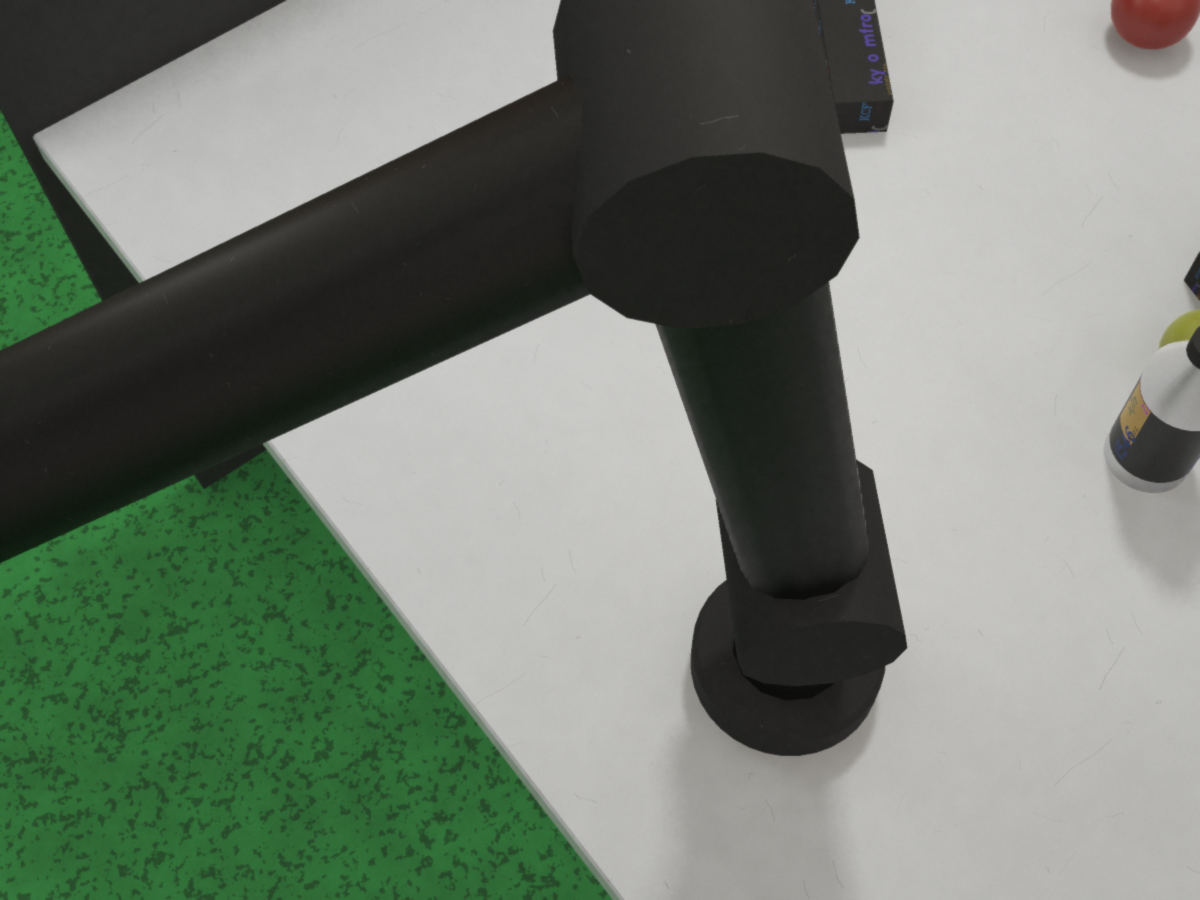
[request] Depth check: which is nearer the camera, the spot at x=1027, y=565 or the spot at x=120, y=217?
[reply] The spot at x=1027, y=565.
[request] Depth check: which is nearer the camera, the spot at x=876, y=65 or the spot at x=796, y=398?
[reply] The spot at x=796, y=398.
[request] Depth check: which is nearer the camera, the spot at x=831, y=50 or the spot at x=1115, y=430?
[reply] The spot at x=1115, y=430.
